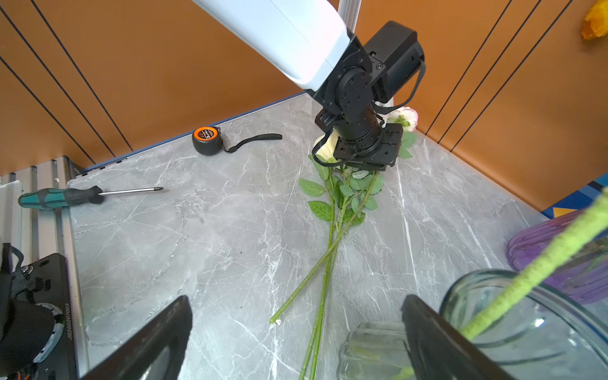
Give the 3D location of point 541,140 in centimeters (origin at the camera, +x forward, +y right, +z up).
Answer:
(40.6, 46.7, 7.7)

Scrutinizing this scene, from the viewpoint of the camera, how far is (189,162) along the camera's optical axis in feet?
1.427

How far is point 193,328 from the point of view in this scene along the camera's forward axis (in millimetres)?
271

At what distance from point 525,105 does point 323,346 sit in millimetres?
538

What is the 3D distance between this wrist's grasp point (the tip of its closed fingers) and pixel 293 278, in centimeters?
23.5

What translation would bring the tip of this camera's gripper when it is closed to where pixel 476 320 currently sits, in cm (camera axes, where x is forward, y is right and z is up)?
(2.4, 10.1, -2.1)

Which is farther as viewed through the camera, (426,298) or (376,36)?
(426,298)

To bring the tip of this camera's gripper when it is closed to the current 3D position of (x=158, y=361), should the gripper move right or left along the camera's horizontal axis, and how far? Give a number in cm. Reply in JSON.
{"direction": "left", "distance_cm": 4.8}

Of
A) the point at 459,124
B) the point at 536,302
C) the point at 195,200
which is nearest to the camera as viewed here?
the point at 536,302

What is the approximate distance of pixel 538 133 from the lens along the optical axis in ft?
1.330

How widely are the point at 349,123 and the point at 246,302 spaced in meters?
0.256

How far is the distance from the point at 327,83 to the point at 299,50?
0.044 meters

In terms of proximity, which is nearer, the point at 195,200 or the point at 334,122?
the point at 334,122

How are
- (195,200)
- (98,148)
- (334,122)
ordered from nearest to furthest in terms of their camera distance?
(334,122), (195,200), (98,148)

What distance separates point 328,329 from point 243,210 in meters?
0.216

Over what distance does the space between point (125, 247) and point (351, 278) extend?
347mm

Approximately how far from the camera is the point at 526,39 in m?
0.371

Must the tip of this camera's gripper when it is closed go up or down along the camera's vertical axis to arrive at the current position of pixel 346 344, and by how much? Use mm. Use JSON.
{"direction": "down", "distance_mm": 134}

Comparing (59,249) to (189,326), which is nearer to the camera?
(189,326)

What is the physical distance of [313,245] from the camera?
34.9 centimetres

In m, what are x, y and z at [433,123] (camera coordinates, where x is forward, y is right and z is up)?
(0.553, 0.355, 0.145)

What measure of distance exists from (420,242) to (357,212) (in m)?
0.115

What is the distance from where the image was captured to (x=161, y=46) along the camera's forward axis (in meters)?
0.409

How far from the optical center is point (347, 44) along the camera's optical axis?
6.73 inches

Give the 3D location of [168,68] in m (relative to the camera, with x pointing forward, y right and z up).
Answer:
(0.439, -0.263, 0.222)

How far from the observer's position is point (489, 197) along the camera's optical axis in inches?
17.19

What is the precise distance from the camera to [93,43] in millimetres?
355
